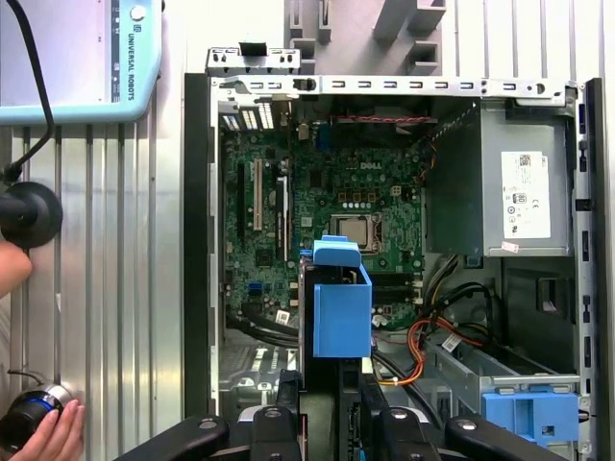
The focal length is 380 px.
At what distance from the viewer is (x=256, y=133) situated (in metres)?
0.47

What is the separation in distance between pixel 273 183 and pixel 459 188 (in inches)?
8.36

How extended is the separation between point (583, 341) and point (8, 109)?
0.65 meters

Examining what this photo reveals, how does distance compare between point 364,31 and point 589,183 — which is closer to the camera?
point 589,183

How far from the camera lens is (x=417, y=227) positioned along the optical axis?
474 millimetres

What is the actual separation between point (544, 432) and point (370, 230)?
26.0 centimetres

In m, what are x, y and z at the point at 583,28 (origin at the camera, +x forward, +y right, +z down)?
(0.506, 0.371, -0.279)

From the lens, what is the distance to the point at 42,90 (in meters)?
0.30

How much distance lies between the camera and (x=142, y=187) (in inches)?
18.89

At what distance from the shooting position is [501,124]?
337mm

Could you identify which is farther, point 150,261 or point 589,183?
point 150,261

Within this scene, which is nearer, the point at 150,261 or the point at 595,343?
the point at 595,343

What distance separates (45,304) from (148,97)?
288mm

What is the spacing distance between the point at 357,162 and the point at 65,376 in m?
0.45

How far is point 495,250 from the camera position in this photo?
333 mm

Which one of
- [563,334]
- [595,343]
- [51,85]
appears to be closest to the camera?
[595,343]

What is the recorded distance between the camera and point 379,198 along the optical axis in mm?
472

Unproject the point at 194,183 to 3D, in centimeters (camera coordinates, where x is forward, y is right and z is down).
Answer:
(31.1, -9.3, -4.2)

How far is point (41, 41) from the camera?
45.3cm

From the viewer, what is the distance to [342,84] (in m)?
0.32

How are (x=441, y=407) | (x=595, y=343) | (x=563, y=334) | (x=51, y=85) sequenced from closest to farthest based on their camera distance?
(x=595, y=343)
(x=563, y=334)
(x=441, y=407)
(x=51, y=85)

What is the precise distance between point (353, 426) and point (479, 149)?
11.32 inches

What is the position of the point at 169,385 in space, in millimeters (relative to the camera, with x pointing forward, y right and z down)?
(475, -174, 190)
